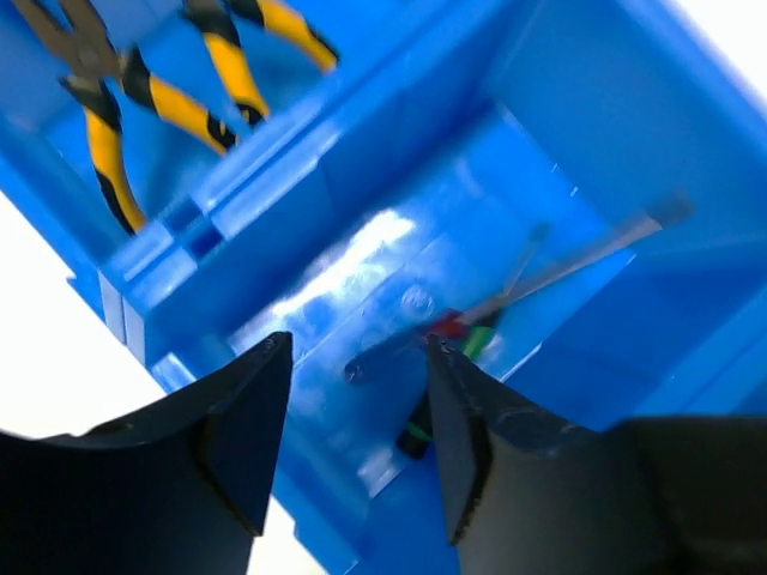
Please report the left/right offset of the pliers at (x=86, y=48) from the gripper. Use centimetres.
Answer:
11.1 centimeters to the left.
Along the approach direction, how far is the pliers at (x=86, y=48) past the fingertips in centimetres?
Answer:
~11.1 centimeters.
